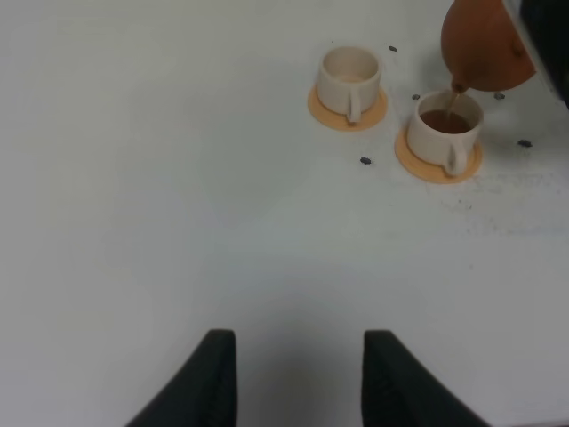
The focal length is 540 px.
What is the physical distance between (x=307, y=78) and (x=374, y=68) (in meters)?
0.085

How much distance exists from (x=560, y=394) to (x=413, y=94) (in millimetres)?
309

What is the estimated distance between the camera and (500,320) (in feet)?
1.287

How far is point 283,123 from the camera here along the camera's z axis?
0.528 metres

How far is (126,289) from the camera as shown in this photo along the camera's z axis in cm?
41.4

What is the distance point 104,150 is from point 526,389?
15.68 inches

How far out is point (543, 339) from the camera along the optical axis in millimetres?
383

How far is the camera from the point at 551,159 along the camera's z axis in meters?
0.492

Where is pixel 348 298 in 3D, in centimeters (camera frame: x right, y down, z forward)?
(4.8, 6.6, 40.6)

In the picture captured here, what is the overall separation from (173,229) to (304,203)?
112 mm

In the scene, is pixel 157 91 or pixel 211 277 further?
pixel 157 91

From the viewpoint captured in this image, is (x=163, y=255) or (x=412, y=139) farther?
(x=412, y=139)

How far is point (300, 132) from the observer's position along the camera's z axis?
0.520 m

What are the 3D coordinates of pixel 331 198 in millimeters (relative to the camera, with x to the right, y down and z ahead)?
(41, -10, 468)

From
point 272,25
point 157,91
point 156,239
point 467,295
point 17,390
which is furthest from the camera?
point 272,25

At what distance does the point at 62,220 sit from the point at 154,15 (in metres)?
0.295

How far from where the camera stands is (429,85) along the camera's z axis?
557mm

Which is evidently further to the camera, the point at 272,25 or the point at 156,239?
the point at 272,25

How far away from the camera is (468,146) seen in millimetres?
461

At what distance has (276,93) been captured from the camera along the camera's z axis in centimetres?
55.4

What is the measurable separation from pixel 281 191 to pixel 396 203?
0.326 ft

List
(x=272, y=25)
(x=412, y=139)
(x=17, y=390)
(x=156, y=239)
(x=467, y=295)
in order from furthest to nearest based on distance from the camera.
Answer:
1. (x=272, y=25)
2. (x=412, y=139)
3. (x=156, y=239)
4. (x=467, y=295)
5. (x=17, y=390)

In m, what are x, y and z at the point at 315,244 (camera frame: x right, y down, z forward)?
(0.026, 0.028, 0.438)
